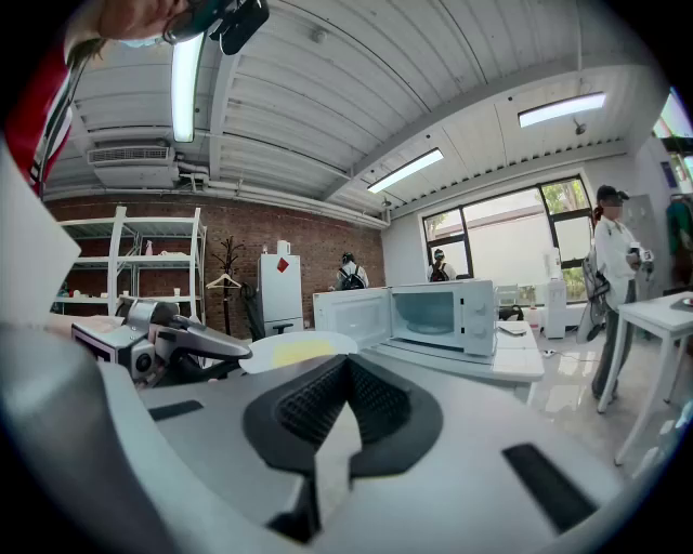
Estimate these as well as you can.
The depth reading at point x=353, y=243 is 11.1 feet.
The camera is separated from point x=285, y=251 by 6.6 feet.
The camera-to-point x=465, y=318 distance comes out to 1.4 feet.
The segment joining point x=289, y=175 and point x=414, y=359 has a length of 8.9 feet.
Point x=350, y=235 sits 11.0 feet from the camera.
